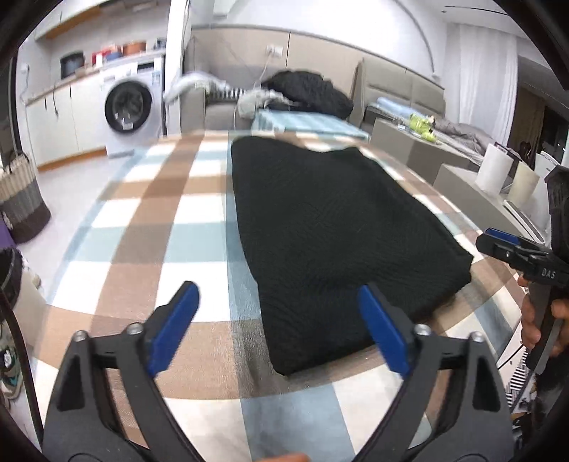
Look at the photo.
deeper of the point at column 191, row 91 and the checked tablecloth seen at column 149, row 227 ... The point at column 191, row 91
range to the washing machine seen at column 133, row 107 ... 59.2 in
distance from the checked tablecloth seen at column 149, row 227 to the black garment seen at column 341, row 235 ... 9.4 in
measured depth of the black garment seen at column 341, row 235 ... 10.1 in
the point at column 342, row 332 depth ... 6.0 in
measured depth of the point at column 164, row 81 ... 59.9 in
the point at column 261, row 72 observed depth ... 85.8 in
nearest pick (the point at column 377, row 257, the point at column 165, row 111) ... The point at column 377, row 257
